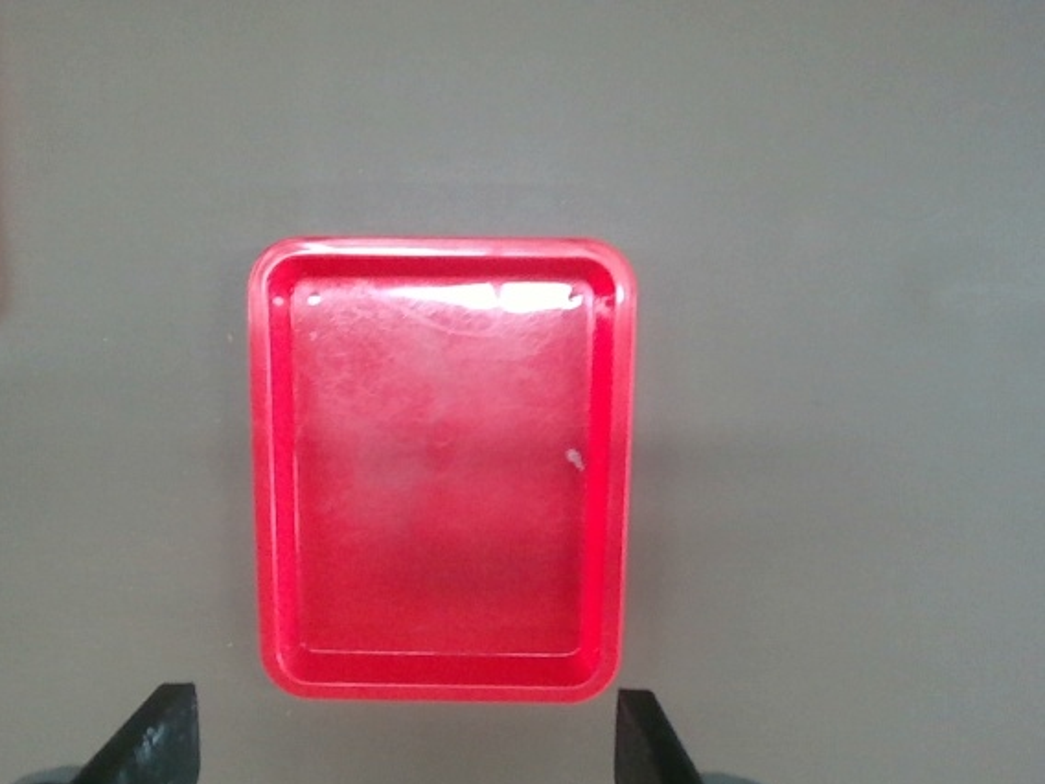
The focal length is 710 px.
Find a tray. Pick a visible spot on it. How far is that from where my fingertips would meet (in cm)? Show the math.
Where the fingertips would meet: at (414, 704), depth ≈ 16.4 cm
Tray: at (442, 381), depth ≈ 52.0 cm
Ahead = object depth - fingertip depth = 52.0 - 16.4 = 35.6 cm
Right of the fingertips ≈ -0.3 cm
Down from the fingertips ≈ -10.6 cm
Total distance = √(ahead² + right² + down²) = √(35.6² + (-0.3)² + (-10.6)²) = 37.1 cm
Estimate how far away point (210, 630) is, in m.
0.554
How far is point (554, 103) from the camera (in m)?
0.493
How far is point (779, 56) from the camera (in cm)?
48.5
